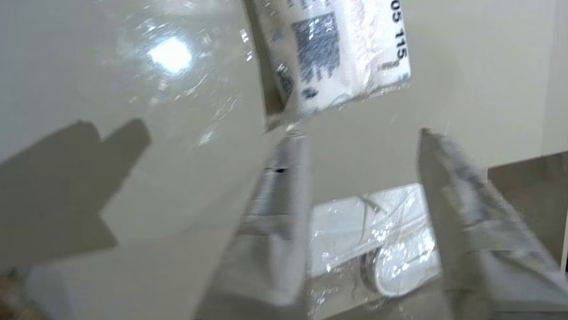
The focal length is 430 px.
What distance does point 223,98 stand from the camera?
0.300 metres

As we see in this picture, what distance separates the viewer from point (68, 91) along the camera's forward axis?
0.260 m

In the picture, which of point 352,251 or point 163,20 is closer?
point 163,20

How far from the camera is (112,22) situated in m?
0.264

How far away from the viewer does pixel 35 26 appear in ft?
0.811

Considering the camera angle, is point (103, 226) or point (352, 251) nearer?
point (103, 226)

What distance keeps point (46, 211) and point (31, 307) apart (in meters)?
0.223

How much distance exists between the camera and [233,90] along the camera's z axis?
0.987 ft

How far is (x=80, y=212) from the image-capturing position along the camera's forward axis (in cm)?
27.3

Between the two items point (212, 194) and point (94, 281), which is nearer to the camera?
point (212, 194)

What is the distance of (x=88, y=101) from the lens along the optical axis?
265 millimetres

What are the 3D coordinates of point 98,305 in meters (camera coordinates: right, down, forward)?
(-0.197, 0.156, 0.480)

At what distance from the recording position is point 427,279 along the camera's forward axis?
675 millimetres

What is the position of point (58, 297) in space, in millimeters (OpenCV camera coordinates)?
(-228, 141, 460)

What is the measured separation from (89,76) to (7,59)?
3.9 cm

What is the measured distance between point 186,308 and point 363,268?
252 millimetres

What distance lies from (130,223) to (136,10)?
13.2cm

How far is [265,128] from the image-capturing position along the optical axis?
0.317 meters

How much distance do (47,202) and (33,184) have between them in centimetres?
1.3

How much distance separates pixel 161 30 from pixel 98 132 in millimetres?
73

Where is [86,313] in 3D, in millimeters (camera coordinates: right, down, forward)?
(-208, 162, 475)
